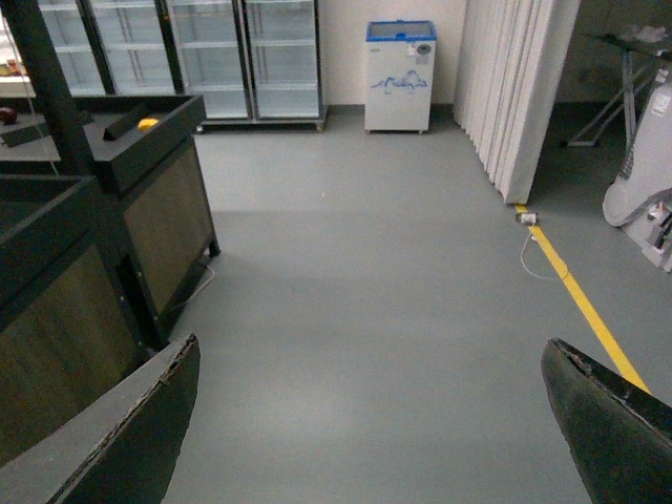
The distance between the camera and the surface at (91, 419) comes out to 2.8 inches.
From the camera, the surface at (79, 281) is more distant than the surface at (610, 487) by 34.3 inches.
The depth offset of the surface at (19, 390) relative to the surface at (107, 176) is -10.4 inches.
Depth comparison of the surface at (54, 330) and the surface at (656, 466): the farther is the surface at (54, 330).
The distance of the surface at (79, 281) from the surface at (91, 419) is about 40.8 inches.
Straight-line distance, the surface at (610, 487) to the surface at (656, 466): 0.5 inches.
